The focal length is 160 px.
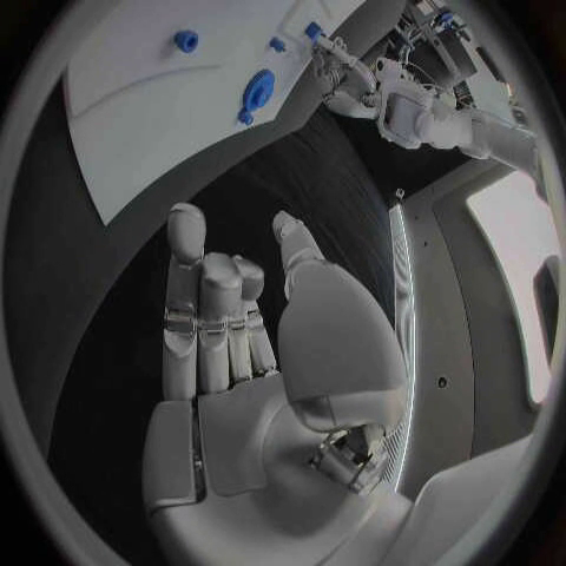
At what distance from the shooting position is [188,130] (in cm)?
13.9

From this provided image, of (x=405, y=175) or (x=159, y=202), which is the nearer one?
(x=159, y=202)

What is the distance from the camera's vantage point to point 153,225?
0.217 m

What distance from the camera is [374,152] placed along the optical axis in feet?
6.620

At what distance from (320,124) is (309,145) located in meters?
0.631

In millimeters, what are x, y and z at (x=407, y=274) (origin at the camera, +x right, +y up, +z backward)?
(1618, 81, -1607)

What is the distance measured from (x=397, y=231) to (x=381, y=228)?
0.534m

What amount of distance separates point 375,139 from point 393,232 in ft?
4.108

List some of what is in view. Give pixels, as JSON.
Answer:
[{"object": "board", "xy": [142, 131]}]

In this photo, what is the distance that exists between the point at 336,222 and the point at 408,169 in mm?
2142

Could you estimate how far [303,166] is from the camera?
1087 mm

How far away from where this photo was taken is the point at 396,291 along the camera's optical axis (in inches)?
64.35

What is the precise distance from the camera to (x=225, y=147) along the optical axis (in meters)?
0.264

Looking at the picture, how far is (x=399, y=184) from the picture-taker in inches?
83.52

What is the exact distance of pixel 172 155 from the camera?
14.7 cm

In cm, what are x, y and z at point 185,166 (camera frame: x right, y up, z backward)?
(-14.6, 14.6, -20.0)

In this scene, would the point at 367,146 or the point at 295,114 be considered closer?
the point at 295,114

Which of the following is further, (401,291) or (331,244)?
(401,291)
